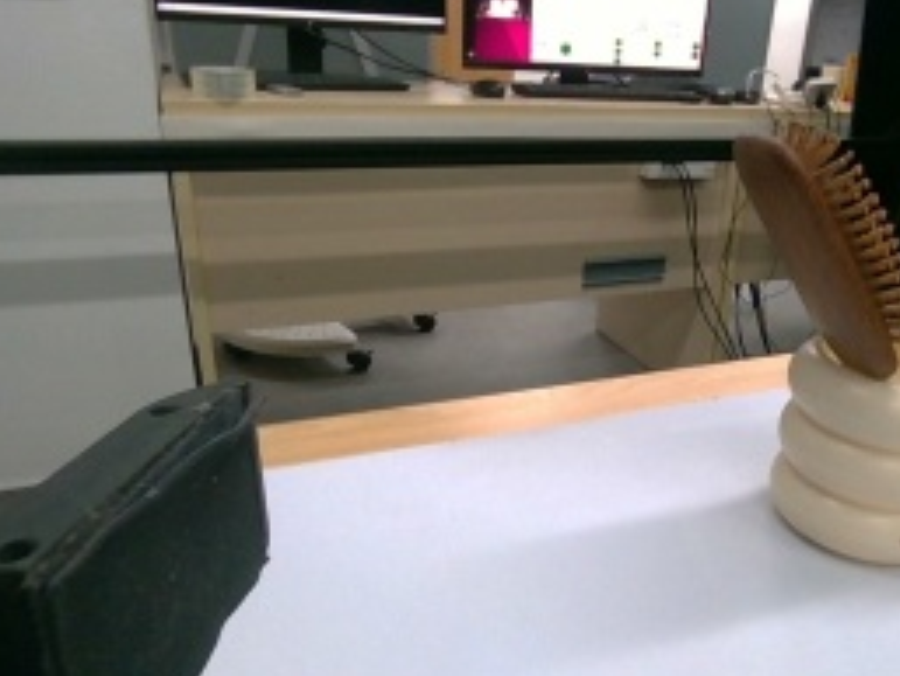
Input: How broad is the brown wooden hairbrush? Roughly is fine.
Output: 5 centimeters
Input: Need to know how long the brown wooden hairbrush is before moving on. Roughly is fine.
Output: 12 centimeters
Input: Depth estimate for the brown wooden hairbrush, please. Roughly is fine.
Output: 31 centimeters
